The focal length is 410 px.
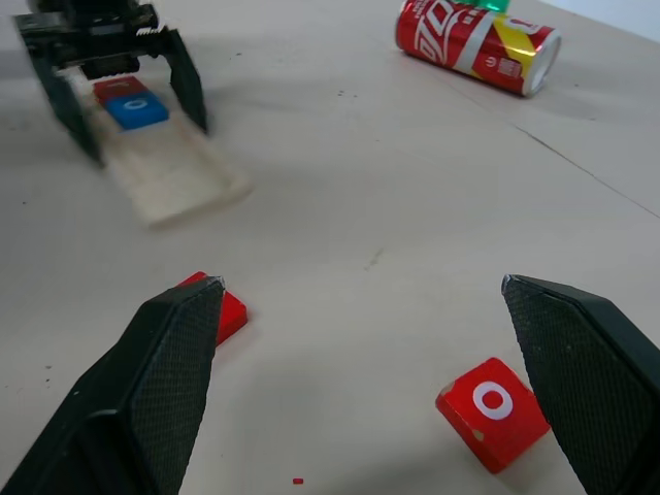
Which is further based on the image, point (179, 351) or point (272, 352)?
point (272, 352)

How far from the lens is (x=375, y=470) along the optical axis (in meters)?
0.13

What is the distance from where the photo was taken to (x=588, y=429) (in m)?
0.07

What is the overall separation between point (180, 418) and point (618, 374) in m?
0.07

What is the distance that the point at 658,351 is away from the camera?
6.4cm

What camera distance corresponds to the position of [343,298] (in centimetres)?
17.8

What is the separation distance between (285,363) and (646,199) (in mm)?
238

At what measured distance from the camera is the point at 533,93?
35.0 centimetres

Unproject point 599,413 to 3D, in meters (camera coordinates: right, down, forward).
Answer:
(0.046, 0.028, 0.067)

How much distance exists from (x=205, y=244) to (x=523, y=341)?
0.14 meters

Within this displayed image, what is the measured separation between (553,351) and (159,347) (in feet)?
0.24

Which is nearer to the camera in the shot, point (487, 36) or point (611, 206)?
point (611, 206)

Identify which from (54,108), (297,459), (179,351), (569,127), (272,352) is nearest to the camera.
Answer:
(179,351)

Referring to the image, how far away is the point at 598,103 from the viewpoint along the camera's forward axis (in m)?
0.34

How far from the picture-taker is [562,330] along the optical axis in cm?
7.7

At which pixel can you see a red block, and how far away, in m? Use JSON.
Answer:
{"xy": [117, 87], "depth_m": 0.287}

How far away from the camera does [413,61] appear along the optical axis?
389 millimetres

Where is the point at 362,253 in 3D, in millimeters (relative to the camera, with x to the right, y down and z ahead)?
(18, 3, 199)
